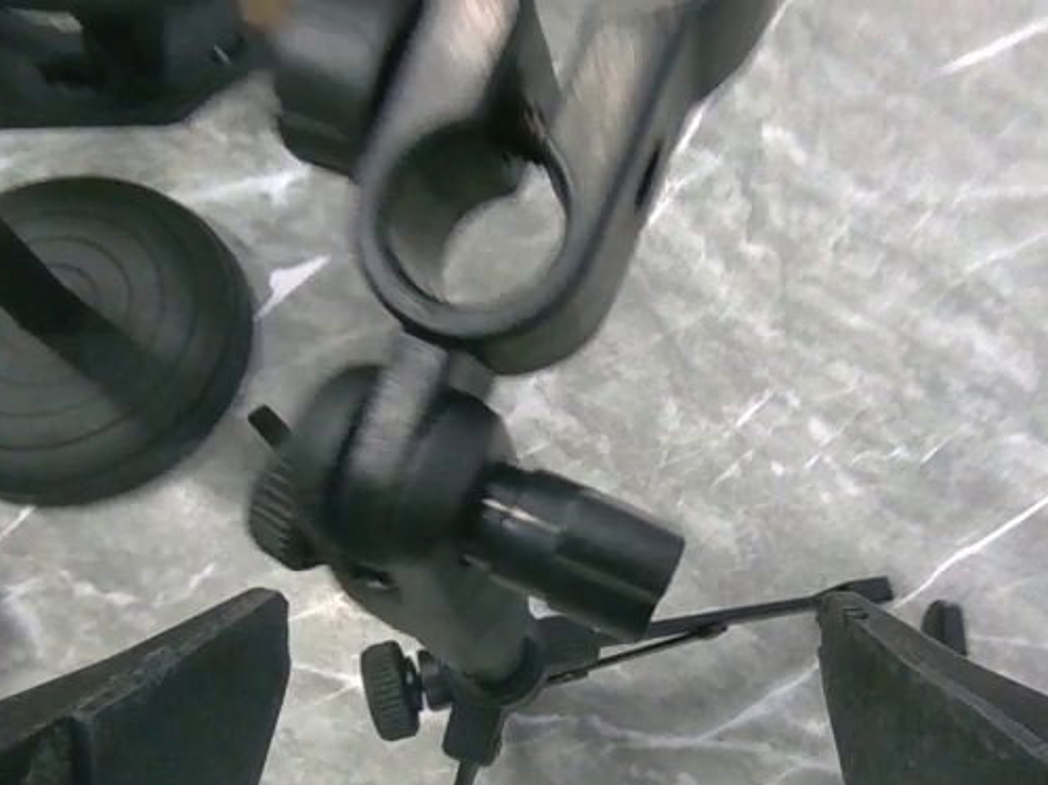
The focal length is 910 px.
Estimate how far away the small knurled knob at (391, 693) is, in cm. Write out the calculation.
Physical size ~ 2.1 cm
Edges: (382, 643), (401, 739)
Size in the image = sqrt((401 - 382)**2 + (739 - 643)**2) = 98 px
Depth = focal length * physical size / size in the image = 910 * 2.1 / 98 = 19.5 cm
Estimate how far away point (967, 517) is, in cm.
28.3
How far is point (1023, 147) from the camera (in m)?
0.327
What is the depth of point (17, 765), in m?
0.081
